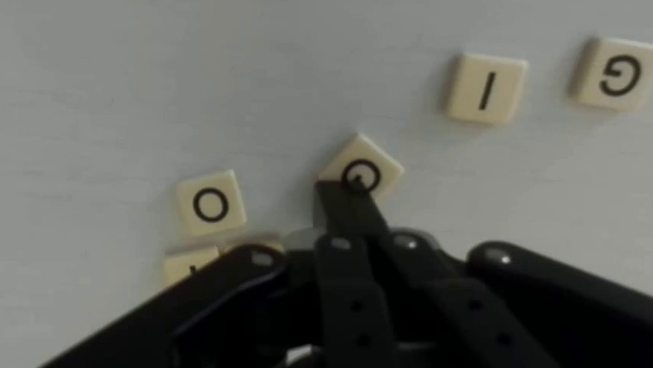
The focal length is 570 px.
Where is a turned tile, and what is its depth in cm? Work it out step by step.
Pixel: (369, 161)
Edge pixels: (336, 153), (383, 191)
Span in pixels = √((383 − 336)² + (191 − 153)²) = 60 px
Real span ≈ 1.9 cm
Distance = focal length × real span ÷ span in pixels = 570 × 1.9 ÷ 60 = 18.1 cm
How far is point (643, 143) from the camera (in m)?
0.167
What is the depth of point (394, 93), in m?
0.162
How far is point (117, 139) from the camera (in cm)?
16.8
